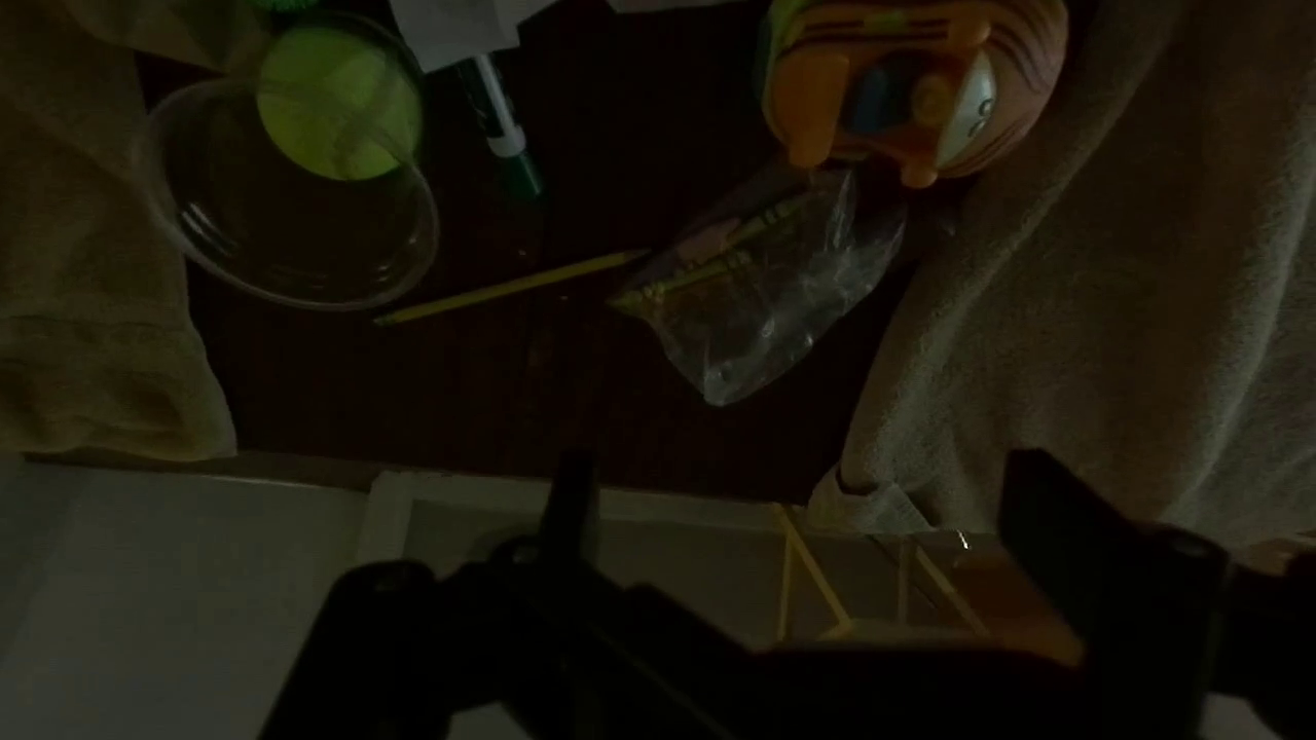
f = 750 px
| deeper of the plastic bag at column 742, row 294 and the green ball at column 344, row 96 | the plastic bag |
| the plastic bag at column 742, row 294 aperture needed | 84 mm |
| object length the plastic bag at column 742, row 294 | 136 mm |
